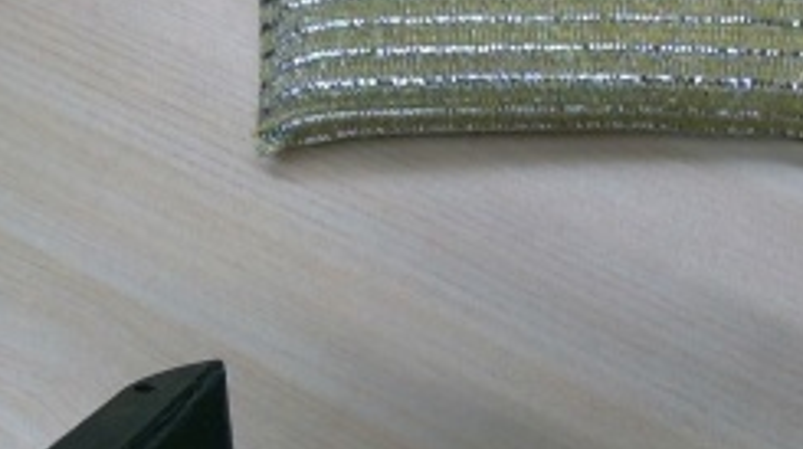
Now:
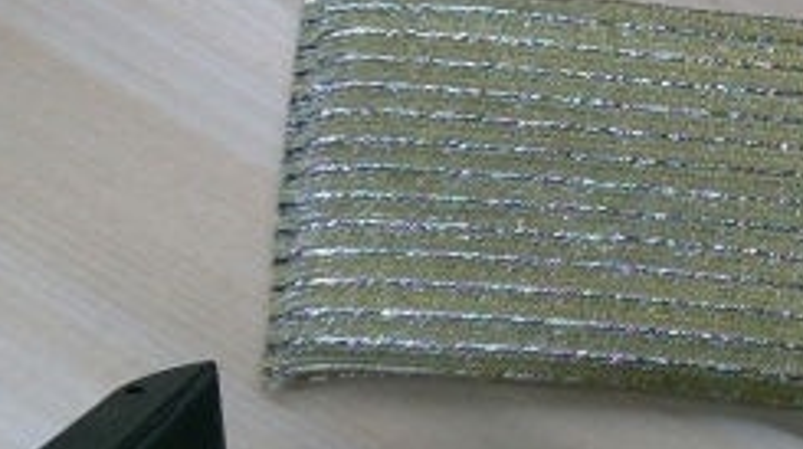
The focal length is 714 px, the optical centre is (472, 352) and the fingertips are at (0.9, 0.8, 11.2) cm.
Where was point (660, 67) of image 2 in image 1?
out of view
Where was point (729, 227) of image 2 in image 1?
out of view
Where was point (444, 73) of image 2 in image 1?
out of view
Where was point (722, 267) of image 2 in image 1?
out of view
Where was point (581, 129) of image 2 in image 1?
out of view
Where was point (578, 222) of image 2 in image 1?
out of view
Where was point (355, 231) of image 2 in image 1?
out of view
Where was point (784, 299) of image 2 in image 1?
[794, 8]
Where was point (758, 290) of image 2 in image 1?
[765, 1]
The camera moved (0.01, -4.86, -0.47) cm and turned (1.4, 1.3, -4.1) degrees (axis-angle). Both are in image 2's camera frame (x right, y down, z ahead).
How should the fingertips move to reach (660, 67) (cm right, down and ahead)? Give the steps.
Match in image 1: out of view, so can't triangulate
Estimated depth ≈ 15.8 cm
Right of the camera = (x - centre x) × depth / focal length = (660 - 472) × 15.8 / 714 = 4.2 cm
Down from the camera = (y - centre y) × depth / focal length = (67 - 352) × 15.8 / 714 = -6.3 cm
Offset = (right, down, depth) - fingertips = (4.2, -6.3, 15.8) - (0.9, 0.8, 11.2) = (3.3, -7.1, 4.6) cm
Would the fingertips close on that exact spot? no
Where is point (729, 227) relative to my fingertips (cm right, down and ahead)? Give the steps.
Match in image 1: out of view, so can't triangulate
Estimated depth ≈ 15.0 cm
Right of the camera = (x - centre x) × depth / focal length = (729 - 472) × 15.0 / 714 = 5.4 cm
Down from the camera = (y - centre y) × depth / focal length = (227 - 352) × 15.0 / 714 = -2.6 cm
Offset = (right, down, depth) - fingertips = (5.4, -2.6, 15.0) - (0.9, 0.8, 11.2) = (4.5, -3.4, 3.8) cm
Would the fingertips close on that exact spot? no
